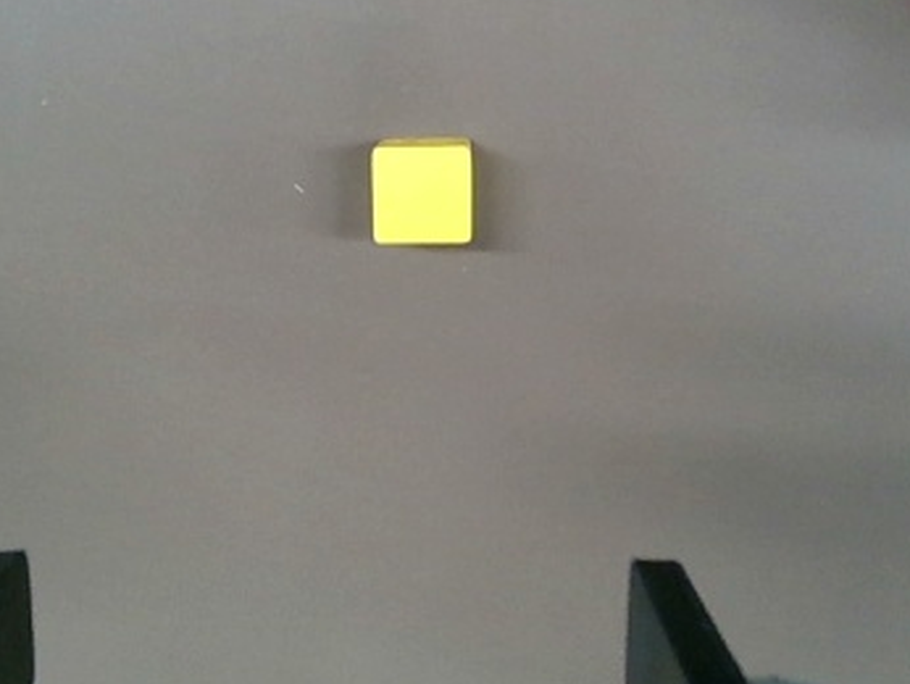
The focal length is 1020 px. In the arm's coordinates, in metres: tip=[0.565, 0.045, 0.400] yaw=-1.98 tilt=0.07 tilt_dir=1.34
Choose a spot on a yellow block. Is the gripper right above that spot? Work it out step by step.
Yellow block: at (422, 190)
Going straight down, the gripper lands at: (426, 242)
Offset right in the image ≈ -0.003 m
Offset up in the image ≈ 0.026 m
Image right, in the arm's axes = (cos(yaw), sin(yaw)) = (cos(-1.98), sin(-1.98)) = (-0.398, -0.917)
Image up, in the arm's axes = (-sin(yaw), cos(yaw)) = (0.917, -0.398)
Move = offset right × image right + offset up × image up = -0.003 × (-0.398, -0.917) + 0.026 × (0.917, -0.398) = (0.025, -0.008) m
New position = tip + move = (0.565, 0.045) + (0.025, -0.008) = (0.590, 0.037) m
Distance to move = √(0.025² + (-0.008)²) = 0.026 m
Lined up (within 0.02 m)? 0.026 ≥ 0.02, so no
